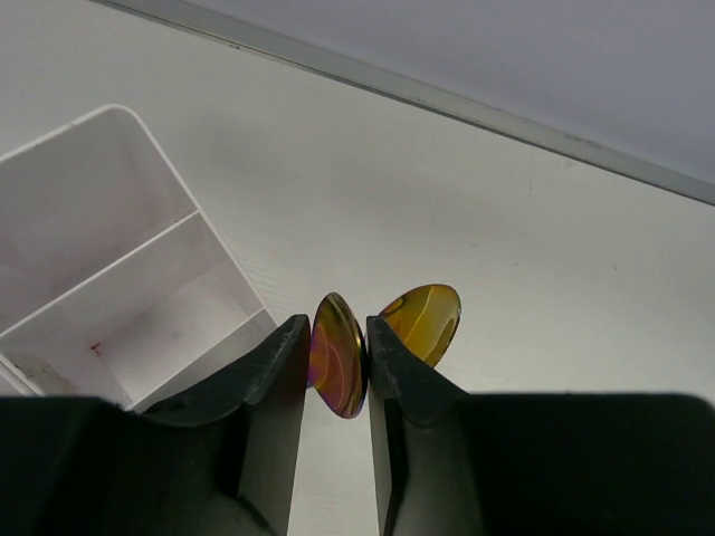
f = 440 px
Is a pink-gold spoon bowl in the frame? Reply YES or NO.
YES
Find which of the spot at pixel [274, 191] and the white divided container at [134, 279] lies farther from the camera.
the spot at pixel [274, 191]
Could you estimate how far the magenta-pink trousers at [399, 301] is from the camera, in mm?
The camera can't see the magenta-pink trousers from here.
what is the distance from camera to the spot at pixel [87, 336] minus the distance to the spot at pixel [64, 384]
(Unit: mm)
roughly 44 mm
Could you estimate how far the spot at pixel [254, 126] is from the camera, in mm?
roughly 324 mm
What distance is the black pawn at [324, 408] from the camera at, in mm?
I can't answer that: there isn't a black pawn in the photo.
